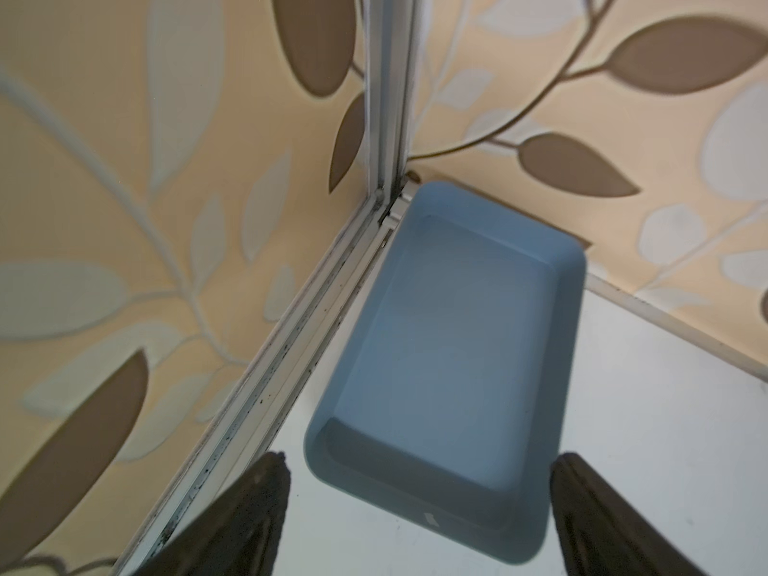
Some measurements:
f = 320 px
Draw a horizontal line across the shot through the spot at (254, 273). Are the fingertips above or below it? Below
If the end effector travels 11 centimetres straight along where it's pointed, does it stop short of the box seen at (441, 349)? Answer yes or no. Yes
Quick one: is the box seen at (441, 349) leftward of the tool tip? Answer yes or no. No
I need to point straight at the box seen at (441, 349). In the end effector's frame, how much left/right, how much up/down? Right by 1.9 centimetres, then down by 10.5 centimetres
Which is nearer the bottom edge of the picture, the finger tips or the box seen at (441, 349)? The finger tips
